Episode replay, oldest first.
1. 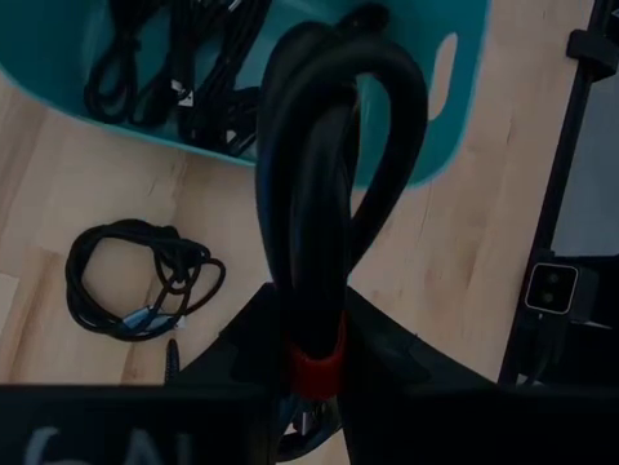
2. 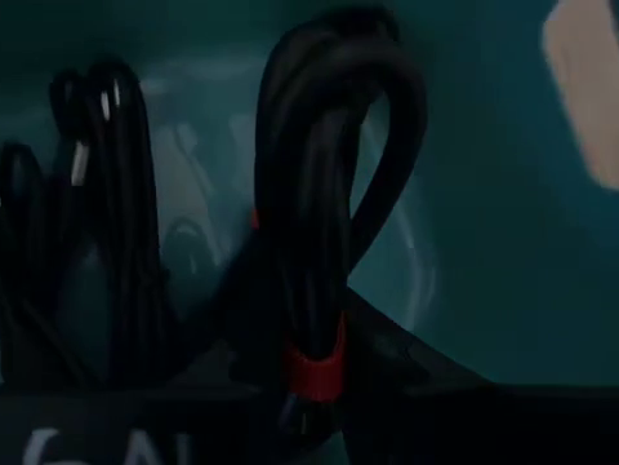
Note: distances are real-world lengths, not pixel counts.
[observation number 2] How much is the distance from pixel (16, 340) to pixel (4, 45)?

0.097 metres.

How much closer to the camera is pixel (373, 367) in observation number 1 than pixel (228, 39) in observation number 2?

0.102 metres.

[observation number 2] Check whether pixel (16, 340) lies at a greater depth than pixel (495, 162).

Nope.

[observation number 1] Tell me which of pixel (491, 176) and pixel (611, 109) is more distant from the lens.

Pixel (611, 109).

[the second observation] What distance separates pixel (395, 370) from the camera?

0.067 metres.

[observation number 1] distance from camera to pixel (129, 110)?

0.311 metres.

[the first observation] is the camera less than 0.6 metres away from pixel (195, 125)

Yep.

